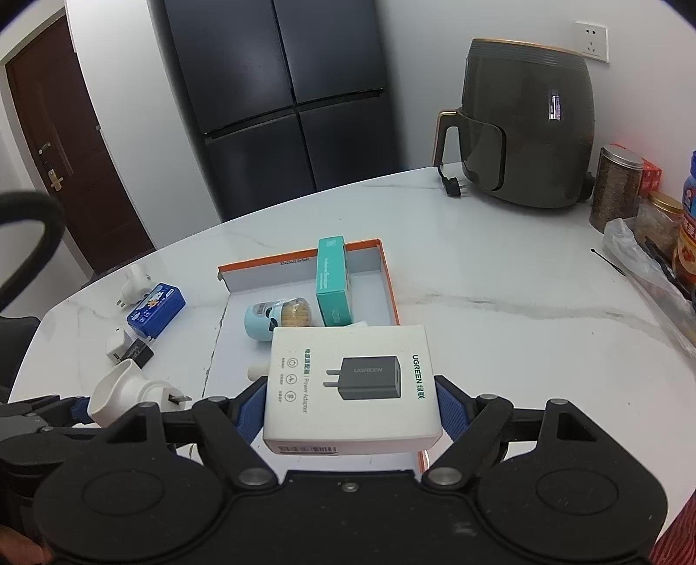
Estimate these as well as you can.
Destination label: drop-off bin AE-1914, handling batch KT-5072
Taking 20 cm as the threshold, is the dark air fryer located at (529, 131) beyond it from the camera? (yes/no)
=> Yes
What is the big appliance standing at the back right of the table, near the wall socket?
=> An air fryer
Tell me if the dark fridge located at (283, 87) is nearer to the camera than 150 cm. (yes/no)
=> Yes
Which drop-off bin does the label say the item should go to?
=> AE-1914
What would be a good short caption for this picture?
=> Gripper holding a power adapter box
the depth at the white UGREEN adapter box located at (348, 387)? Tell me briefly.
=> Roughly 12 cm from the viewpoint.
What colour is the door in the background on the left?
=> The door is dark brown.
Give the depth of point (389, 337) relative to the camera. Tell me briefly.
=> Approximately 14 cm.
